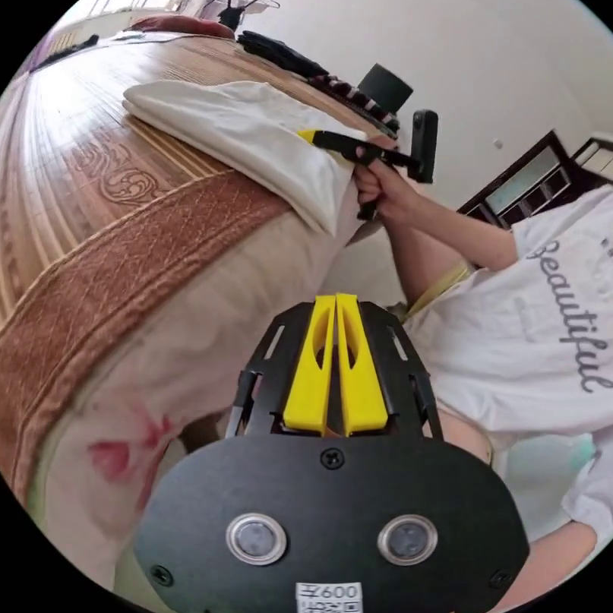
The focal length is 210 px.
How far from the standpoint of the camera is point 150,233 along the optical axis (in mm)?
138

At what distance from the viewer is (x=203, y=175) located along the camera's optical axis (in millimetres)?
186

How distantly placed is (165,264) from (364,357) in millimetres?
147

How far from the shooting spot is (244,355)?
0.20 m

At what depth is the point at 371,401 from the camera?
0.07 metres

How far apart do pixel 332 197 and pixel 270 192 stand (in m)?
0.08

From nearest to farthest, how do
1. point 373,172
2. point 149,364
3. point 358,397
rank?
point 358,397 < point 149,364 < point 373,172

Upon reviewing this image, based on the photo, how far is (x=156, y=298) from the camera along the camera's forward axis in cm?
12.7

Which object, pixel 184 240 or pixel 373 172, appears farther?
pixel 373 172

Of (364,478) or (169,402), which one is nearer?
(364,478)

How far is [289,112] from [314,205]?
14.54 inches

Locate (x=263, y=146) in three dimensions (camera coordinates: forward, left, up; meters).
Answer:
(0.220, 0.059, 0.195)

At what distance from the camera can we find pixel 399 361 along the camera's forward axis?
8.0 cm

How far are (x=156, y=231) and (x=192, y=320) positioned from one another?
7.6 cm

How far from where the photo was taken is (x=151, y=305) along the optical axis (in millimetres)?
124

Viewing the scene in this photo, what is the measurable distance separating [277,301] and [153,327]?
0.415 feet

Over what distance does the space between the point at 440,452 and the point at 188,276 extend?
173mm

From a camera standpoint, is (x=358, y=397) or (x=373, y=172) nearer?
(x=358, y=397)

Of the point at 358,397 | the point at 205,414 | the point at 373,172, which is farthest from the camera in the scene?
the point at 373,172

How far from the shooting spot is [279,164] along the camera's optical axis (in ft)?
0.72

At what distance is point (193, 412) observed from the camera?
157 millimetres

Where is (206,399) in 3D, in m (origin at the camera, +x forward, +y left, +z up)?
(0.171, 0.090, -0.082)

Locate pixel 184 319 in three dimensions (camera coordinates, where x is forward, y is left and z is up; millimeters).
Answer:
(145, 90, -10)
